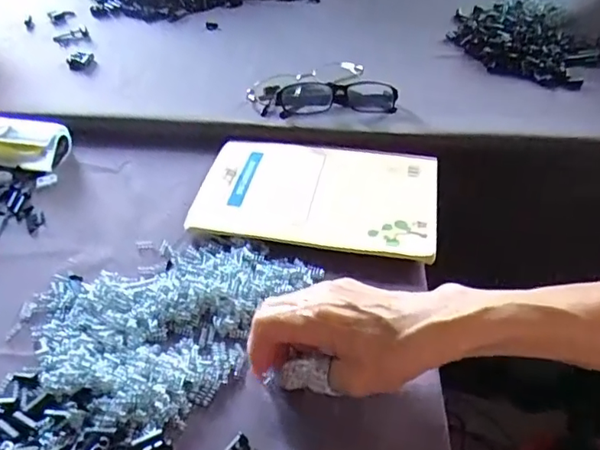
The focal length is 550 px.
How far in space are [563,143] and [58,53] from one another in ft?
2.01

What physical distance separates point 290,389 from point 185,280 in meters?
0.12

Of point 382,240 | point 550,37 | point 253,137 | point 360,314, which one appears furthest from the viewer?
point 550,37

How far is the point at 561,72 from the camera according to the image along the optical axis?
63.4 cm

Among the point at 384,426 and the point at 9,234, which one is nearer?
the point at 384,426

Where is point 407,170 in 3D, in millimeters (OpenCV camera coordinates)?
(103, -52, 518)

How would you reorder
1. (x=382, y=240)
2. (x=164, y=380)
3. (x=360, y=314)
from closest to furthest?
(x=360, y=314) → (x=164, y=380) → (x=382, y=240)

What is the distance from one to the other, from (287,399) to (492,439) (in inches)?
21.28

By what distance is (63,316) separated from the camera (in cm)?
40.5

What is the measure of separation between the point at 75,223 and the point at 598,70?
24.01 inches

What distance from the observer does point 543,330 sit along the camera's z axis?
323 millimetres

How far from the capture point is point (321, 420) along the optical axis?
1.135 feet

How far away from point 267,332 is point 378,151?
0.880ft

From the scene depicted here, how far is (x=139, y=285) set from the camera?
42.1 centimetres

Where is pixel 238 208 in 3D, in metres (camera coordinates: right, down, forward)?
(-0.053, -0.015, 0.481)

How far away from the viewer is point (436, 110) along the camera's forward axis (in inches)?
23.50

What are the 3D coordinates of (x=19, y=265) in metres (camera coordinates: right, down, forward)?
(-0.226, 0.032, 0.454)

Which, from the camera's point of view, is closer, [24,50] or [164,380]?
[164,380]

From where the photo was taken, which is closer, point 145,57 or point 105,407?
point 105,407

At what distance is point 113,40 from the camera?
2.415 ft

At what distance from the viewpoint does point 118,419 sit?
34.0 centimetres

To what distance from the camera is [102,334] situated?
38.6 centimetres

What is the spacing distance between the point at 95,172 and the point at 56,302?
0.558 feet
